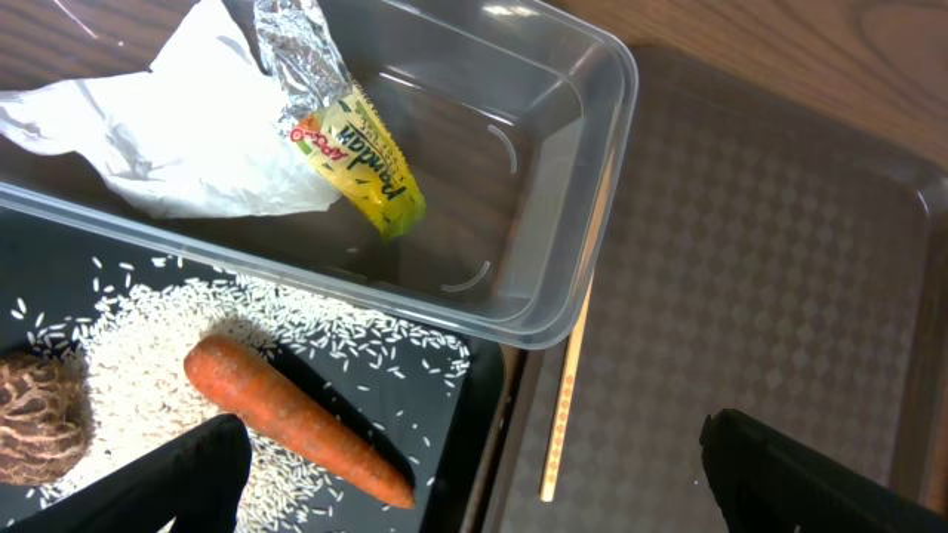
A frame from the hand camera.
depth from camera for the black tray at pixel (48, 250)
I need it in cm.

Around 22.9 cm.

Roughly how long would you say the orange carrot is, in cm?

Around 13.4 cm.

